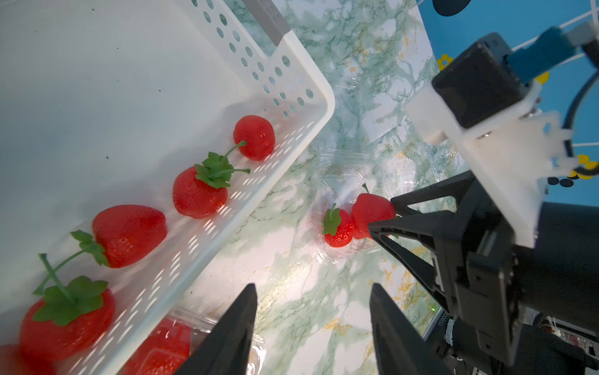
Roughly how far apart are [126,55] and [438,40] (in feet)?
1.872

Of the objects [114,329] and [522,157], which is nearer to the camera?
[522,157]

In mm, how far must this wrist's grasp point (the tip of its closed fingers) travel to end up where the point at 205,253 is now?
64

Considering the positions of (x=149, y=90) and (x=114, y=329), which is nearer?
(x=114, y=329)

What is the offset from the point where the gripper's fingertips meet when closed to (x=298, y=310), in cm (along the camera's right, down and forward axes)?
(-1.1, 8.7, 13.5)

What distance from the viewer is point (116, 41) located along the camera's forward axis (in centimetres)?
17.0

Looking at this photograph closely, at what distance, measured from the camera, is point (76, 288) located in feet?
0.439

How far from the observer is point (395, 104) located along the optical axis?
343mm

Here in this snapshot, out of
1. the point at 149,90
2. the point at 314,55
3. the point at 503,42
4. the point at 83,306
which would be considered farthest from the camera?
the point at 314,55

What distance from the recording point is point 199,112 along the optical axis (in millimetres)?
197

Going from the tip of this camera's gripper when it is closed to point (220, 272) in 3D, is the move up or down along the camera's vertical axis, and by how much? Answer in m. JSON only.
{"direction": "down", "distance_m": 0.033}

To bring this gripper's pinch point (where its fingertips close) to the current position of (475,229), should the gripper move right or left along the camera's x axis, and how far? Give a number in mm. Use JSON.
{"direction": "right", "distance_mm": 95}

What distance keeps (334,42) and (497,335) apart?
1.037ft

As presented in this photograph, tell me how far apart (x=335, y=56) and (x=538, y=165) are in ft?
0.824

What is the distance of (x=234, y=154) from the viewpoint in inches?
8.24

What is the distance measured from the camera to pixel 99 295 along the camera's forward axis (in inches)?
5.44

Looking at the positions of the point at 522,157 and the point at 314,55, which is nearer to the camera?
the point at 522,157

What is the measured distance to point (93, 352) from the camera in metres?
0.125

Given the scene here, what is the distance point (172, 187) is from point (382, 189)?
26.1cm

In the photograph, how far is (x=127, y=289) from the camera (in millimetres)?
162

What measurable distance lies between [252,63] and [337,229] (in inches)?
6.81

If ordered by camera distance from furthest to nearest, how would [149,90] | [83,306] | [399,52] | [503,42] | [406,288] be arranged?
[399,52] → [406,288] → [149,90] → [83,306] → [503,42]

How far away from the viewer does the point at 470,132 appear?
3.89 inches

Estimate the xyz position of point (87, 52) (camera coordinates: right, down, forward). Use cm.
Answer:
(-17.0, -8.9, 16.0)

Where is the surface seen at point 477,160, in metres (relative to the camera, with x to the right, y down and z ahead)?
(0.081, -0.007, 0.101)

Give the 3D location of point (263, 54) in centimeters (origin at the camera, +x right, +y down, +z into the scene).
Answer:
(-3.9, -9.9, 18.2)

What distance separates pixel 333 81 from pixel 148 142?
0.221m
